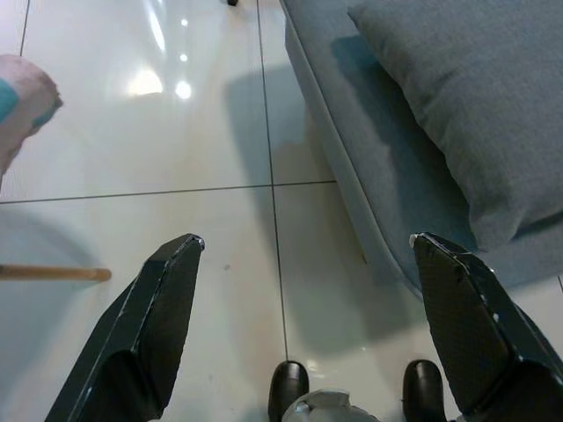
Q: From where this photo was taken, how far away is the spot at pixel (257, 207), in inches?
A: 30.6 in.
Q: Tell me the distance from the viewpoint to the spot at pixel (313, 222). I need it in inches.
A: 30.3 in.
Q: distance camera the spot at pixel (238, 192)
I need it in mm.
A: 788 mm.
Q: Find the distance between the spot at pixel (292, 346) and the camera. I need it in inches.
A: 26.6 in.
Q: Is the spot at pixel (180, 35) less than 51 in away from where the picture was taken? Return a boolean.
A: True
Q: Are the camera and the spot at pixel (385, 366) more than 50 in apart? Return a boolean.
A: False
